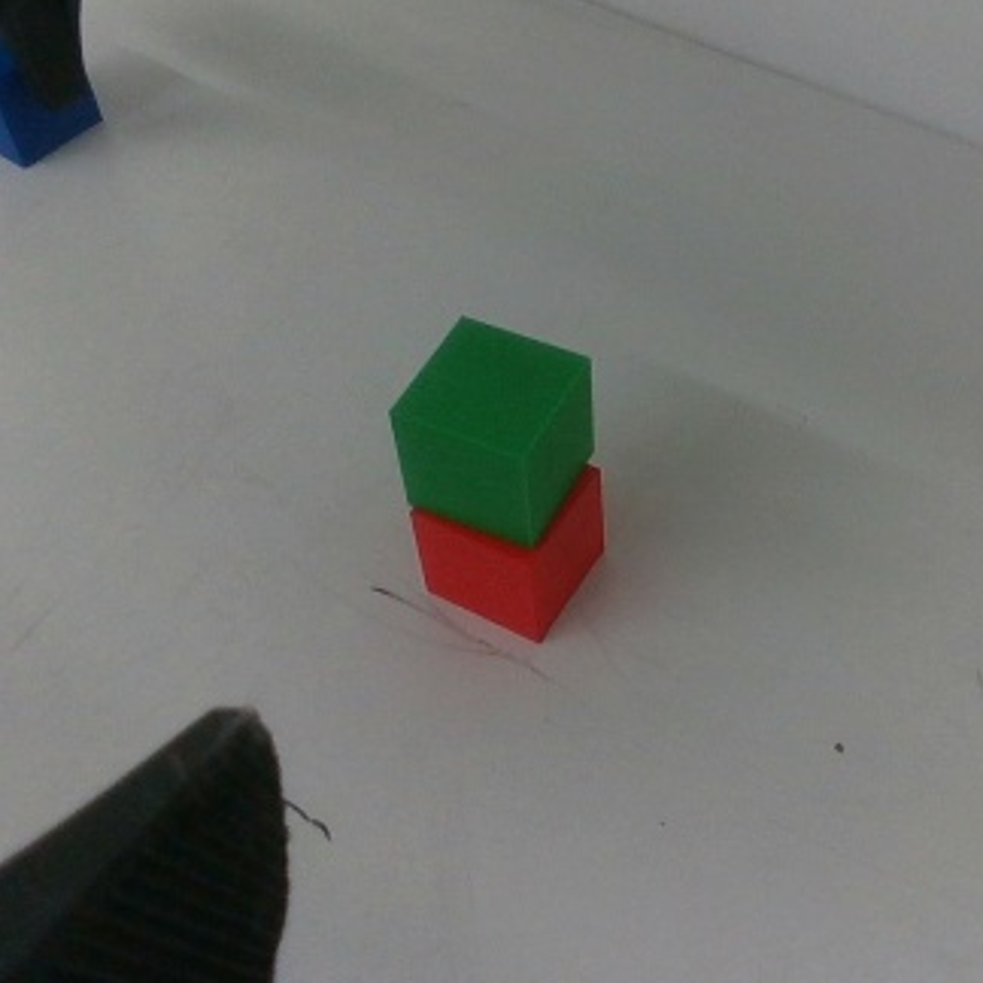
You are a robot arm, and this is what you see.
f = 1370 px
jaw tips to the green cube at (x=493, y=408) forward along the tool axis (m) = 0.32
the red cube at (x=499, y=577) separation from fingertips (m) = 0.38
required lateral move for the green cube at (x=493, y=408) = left
